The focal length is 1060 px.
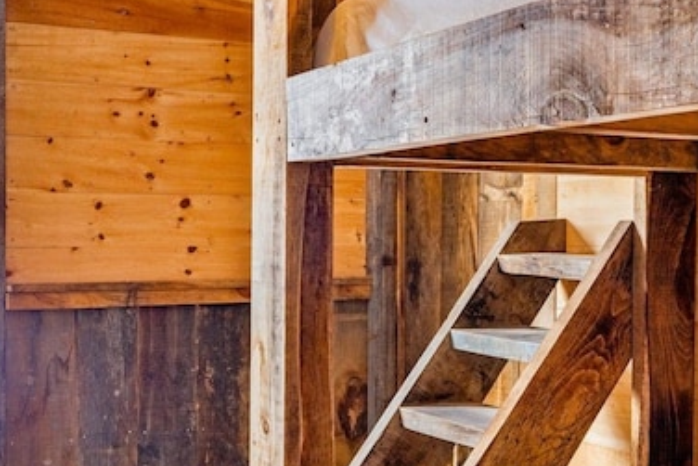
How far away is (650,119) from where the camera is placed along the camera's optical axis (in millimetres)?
1561

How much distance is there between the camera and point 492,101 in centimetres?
133

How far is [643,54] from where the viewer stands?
3.52ft

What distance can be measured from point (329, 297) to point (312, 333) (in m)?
0.07

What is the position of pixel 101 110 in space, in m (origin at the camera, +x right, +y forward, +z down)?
(-0.75, 3.24, -0.37)

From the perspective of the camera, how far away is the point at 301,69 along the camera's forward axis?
187 centimetres

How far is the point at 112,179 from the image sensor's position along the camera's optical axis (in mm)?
3247

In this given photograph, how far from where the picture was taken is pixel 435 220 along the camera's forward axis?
3.57 metres

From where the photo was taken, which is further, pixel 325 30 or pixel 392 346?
pixel 392 346

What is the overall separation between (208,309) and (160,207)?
1.18 feet

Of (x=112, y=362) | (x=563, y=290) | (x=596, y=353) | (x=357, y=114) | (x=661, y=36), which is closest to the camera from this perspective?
(x=661, y=36)

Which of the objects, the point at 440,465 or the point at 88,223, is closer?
the point at 440,465

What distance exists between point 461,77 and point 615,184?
4.23 ft

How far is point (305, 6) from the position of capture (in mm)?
1869

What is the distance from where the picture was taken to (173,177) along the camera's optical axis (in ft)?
10.9

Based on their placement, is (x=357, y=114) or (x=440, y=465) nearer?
(x=357, y=114)

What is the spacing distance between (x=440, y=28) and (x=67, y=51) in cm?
199

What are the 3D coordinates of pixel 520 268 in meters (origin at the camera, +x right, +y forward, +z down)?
(0.42, 2.61, 0.09)

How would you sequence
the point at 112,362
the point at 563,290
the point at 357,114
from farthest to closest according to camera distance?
the point at 112,362, the point at 563,290, the point at 357,114

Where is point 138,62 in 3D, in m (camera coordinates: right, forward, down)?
(-0.65, 3.30, -0.53)

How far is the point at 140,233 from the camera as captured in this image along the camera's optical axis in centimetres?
328

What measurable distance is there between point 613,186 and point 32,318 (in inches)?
67.9

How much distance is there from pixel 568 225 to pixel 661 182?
0.43 metres
